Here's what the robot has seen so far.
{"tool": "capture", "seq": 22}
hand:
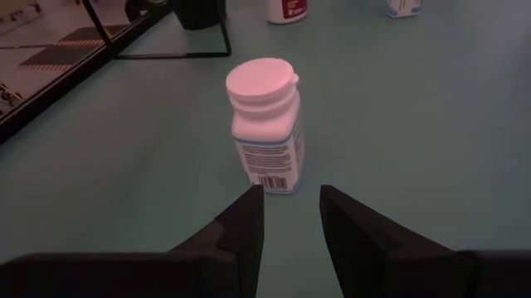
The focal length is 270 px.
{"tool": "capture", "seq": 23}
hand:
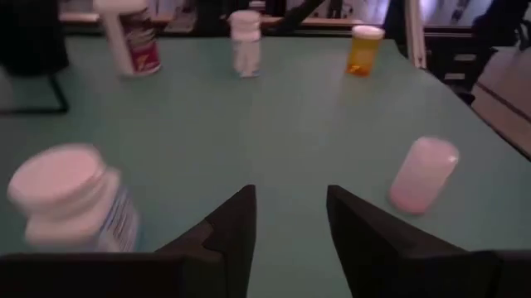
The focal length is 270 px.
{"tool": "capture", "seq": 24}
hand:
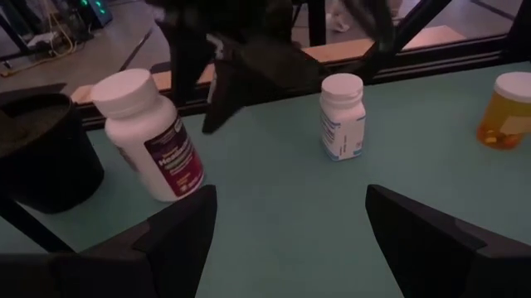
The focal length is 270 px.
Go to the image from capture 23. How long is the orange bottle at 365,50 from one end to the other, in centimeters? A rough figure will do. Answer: 7
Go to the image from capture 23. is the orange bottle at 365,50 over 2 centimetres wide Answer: Yes.
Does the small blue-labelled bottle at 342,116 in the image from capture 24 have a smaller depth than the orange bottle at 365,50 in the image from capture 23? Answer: Yes.
